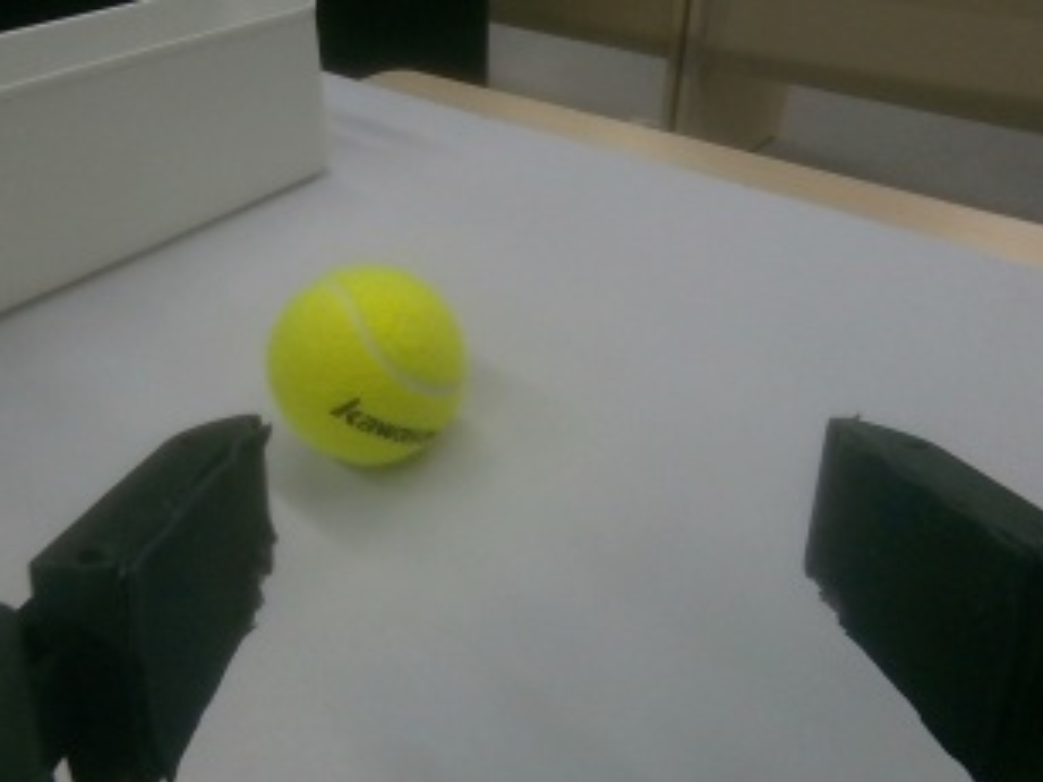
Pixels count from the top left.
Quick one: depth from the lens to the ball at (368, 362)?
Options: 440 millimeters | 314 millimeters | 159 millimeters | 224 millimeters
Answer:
224 millimeters
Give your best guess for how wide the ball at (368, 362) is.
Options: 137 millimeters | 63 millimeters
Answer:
63 millimeters
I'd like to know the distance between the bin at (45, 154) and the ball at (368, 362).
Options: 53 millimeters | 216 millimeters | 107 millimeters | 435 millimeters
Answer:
216 millimeters
